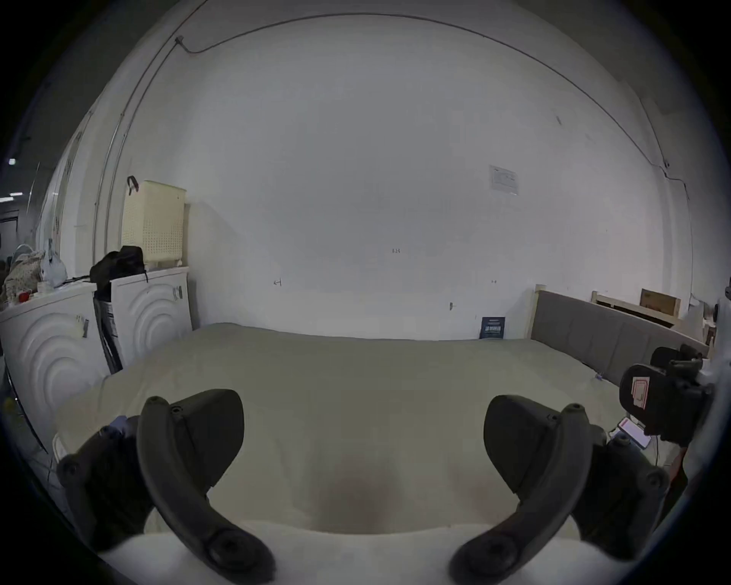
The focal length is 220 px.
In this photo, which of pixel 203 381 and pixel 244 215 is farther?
pixel 244 215

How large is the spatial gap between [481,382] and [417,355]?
0.310m

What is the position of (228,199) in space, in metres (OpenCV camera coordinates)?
(-0.820, -0.556, 1.039)

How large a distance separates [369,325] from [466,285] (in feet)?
1.934

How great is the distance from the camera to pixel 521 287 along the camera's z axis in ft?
3.731

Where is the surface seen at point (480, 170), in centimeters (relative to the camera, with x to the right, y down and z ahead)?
(67.3, -72.5, 102.1)

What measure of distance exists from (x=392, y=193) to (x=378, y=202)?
92 millimetres

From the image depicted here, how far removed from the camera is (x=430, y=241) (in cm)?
109.4

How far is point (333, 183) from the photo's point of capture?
1036mm

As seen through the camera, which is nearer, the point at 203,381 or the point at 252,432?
the point at 252,432

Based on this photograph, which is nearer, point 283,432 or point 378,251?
point 283,432

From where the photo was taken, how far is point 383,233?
1085 millimetres

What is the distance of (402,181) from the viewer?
1.037 meters

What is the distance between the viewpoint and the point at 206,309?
1.154 meters

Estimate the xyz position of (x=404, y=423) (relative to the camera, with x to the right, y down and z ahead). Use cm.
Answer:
(9.8, 33.7, 48.8)

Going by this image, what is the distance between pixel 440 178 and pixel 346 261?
27.33 inches

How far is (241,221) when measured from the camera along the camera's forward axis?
1.063m

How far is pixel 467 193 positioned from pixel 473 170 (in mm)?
164

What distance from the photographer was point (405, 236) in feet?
3.574

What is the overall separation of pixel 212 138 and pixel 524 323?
2.428 meters

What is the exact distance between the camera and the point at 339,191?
104.5cm

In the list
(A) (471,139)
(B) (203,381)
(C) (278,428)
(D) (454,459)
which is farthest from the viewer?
(A) (471,139)

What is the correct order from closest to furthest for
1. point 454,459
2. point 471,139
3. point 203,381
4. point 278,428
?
point 454,459
point 278,428
point 203,381
point 471,139
